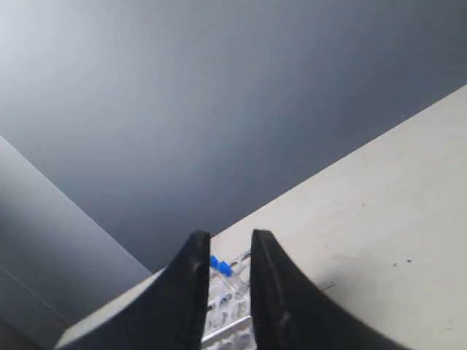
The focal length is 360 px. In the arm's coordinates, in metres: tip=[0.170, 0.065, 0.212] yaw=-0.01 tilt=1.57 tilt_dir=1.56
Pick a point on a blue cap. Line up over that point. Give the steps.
Blue cap: pixel (221, 266)
Where the gripper would land: below the image
Gap right in the image ≈ -0.138 m
Gap up in the image ≈ 0.257 m
Image right, in the arm's axes = (cos(yaw), sin(yaw)) = (cos(-0.01), sin(-0.01)) = (1.000, -0.010)
Image up, in the arm's axes = (-sin(yaw), cos(yaw)) = (0.010, 1.000)
Move = gap right × image right + gap up × image up = -0.138 × (1.000, -0.010) + 0.257 × (0.010, 1.000) = (-0.135, 0.258) m
New position = tip + move = (0.170, 0.065) + (-0.135, 0.258) = (0.035, 0.323) m
Distance to move = √((-0.135)² + 0.258²) = 0.291 m
Already lined up (within 0.02 m)? 0.291 ≥ 0.02, so no
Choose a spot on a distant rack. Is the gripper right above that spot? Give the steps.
Distant rack: pixel (231, 329)
Where the gripper would land: below the image
Gap right in the image ≈ -0.141 m
Gap up in the image ≈ 0.179 m
Image right, in the arm's axes = (cos(yaw), sin(yaw)) = (cos(-0.01), sin(-0.01)) = (1.000, -0.010)
Image up, in the arm's axes = (-sin(yaw), cos(yaw)) = (0.010, 1.000)
Move = gap right × image right + gap up × image up = -0.141 × (1.000, -0.010) + 0.179 × (0.010, 1.000) = (-0.139, 0.180) m
New position = tip + move = (0.170, 0.065) + (-0.139, 0.180) = (0.031, 0.245) m
Distance to move = √((-0.139)² + 0.180²) = 0.227 m
Lined up (within 0.02 m)? 0.227 ≥ 0.02, so no
